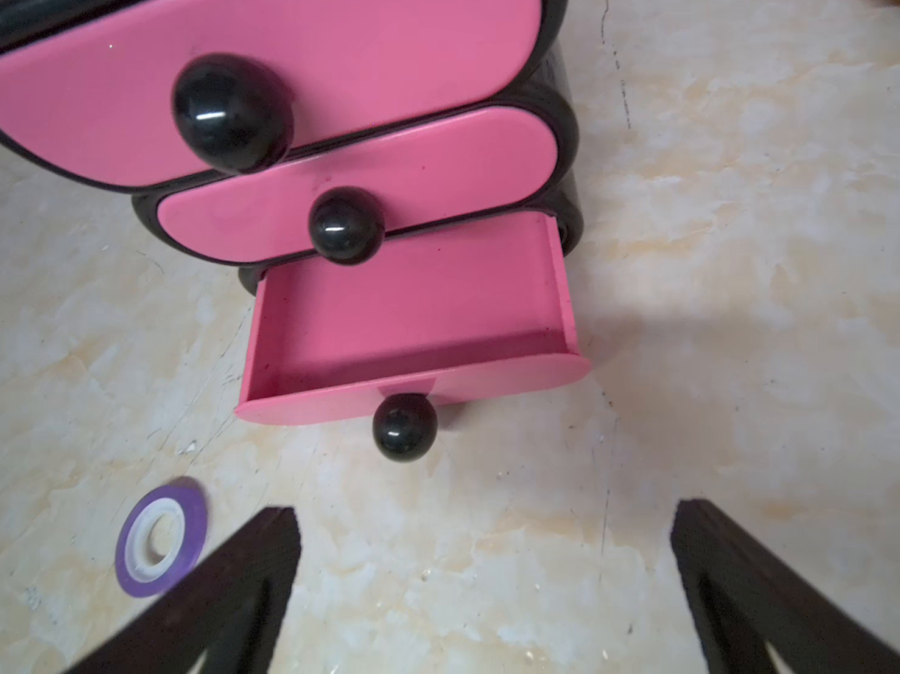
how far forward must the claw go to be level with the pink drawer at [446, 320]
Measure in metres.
0.143 m
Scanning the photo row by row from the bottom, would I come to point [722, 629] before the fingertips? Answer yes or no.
Yes
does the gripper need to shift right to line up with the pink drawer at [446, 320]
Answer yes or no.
No
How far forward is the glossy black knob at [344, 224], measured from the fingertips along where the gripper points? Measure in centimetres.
9.9 cm
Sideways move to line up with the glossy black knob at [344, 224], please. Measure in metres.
Left by 0.056 m
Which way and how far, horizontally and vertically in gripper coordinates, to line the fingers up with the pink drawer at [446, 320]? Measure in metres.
Left by 0.021 m, then down by 0.025 m
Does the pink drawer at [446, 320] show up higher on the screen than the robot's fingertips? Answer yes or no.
Yes
